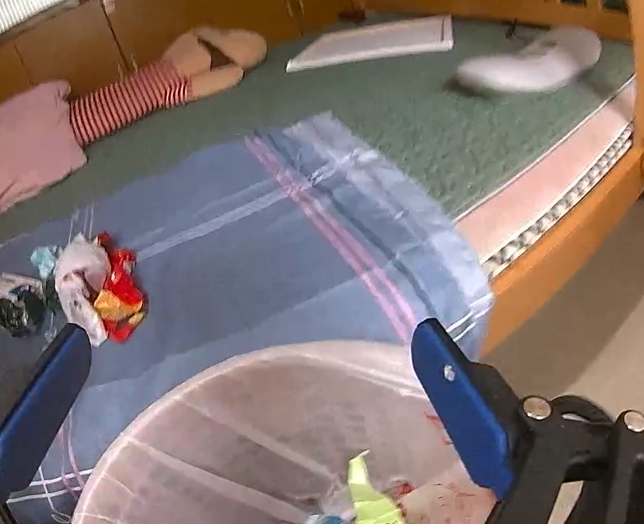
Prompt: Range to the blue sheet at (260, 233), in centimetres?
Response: 48.7 centimetres

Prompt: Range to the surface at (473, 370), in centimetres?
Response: 9.2 centimetres

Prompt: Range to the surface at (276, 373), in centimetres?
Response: 28.3 centimetres

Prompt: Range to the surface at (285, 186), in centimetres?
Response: 56.1 centimetres

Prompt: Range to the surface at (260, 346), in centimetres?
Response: 35.4 centimetres

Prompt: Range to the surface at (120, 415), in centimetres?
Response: 31.7 centimetres

